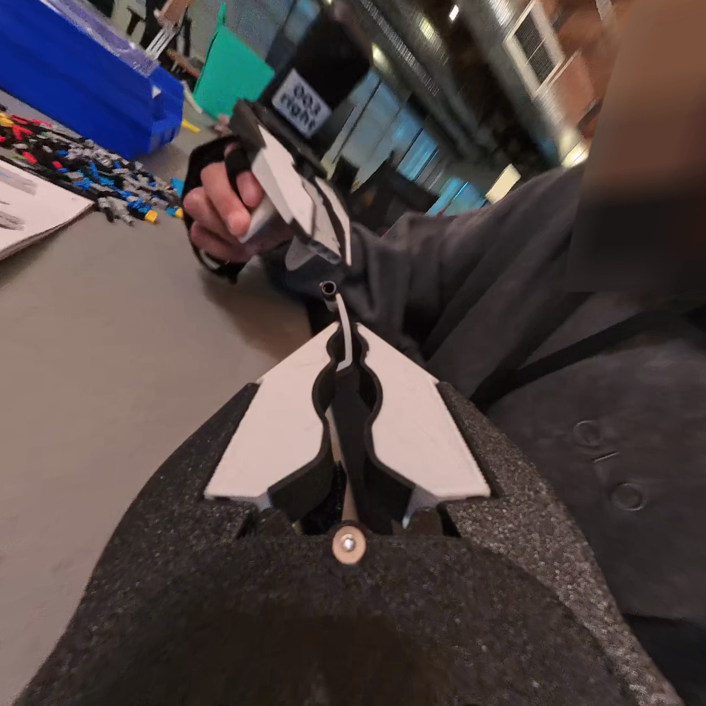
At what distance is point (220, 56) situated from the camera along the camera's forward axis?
1051mm

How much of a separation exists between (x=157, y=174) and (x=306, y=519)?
19.60 inches

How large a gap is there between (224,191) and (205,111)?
1317 mm

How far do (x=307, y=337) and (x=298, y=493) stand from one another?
0.951ft

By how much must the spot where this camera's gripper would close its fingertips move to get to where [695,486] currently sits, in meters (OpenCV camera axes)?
(0.215, 0.098, 0.033)

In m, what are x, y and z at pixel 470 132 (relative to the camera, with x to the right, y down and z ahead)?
(1.981, -3.710, 4.994)

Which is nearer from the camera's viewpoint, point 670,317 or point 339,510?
point 339,510

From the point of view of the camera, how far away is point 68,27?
30.6 cm

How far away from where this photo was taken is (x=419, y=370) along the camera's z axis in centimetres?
10.1

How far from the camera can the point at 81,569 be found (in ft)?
0.37

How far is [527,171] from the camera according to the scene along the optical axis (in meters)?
4.74

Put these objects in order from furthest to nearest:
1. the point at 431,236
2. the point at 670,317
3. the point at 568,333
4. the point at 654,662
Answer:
the point at 431,236 > the point at 568,333 > the point at 670,317 > the point at 654,662

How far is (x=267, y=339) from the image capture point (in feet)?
0.97

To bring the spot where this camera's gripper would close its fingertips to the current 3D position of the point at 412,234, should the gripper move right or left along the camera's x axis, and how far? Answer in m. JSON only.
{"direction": "right", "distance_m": 0.094}

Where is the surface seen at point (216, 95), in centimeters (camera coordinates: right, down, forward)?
(-50.8, -95.7, 110.2)

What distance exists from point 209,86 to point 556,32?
14.159 feet

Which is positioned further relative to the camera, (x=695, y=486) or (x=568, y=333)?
(x=568, y=333)

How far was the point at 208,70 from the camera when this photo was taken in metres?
1.07

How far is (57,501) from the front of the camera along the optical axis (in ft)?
0.40

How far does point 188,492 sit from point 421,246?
45.3cm

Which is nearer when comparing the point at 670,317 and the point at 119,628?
the point at 119,628

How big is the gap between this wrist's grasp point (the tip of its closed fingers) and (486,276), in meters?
0.28

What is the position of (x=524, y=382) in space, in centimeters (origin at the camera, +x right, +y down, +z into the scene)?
(16.7, 2.9, 28.9)

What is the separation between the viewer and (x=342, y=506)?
0.20 m

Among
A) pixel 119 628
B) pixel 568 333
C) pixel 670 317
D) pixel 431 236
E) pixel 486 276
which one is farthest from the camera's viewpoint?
pixel 431 236

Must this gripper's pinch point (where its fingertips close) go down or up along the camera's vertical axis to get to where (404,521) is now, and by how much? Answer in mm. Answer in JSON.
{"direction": "down", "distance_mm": 56}

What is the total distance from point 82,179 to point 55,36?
0.16 m
